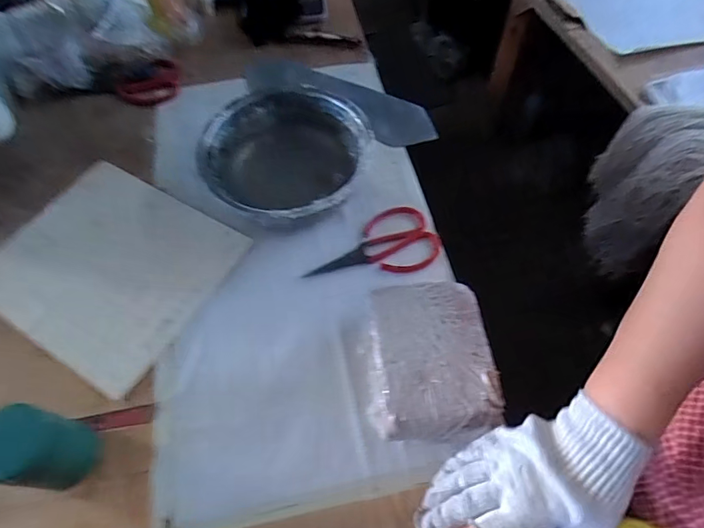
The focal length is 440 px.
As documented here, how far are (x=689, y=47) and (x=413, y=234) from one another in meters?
0.909

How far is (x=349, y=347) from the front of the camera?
0.497 m

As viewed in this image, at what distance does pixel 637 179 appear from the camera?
89.0cm

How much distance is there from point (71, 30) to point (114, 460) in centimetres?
71.6

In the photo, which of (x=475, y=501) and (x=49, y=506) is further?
(x=49, y=506)

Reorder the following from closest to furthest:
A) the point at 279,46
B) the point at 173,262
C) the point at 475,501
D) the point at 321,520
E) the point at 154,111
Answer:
the point at 475,501 → the point at 321,520 → the point at 173,262 → the point at 154,111 → the point at 279,46

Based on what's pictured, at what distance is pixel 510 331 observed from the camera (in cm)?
143.6

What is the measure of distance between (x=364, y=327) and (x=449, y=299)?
0.333ft

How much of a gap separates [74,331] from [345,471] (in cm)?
35.4

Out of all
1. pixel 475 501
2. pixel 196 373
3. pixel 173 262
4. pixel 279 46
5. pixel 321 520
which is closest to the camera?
pixel 475 501

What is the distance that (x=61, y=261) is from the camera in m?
0.563

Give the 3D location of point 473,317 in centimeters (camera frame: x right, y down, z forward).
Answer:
(12.7, 5.5, 45.8)

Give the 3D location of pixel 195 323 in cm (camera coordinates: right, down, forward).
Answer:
(-18.4, 7.0, 51.6)

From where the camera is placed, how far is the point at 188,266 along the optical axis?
0.560 metres

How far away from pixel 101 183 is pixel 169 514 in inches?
18.07

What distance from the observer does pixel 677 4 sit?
1086mm

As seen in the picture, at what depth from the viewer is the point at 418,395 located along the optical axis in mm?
411

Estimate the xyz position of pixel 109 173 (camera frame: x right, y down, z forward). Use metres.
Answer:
(-0.357, -0.134, 0.646)

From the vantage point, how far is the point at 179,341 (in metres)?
0.506

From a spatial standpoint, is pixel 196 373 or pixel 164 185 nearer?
pixel 196 373

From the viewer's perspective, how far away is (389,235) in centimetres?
58.0

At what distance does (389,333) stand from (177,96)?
1.926ft

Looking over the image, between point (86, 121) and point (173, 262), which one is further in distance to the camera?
point (86, 121)
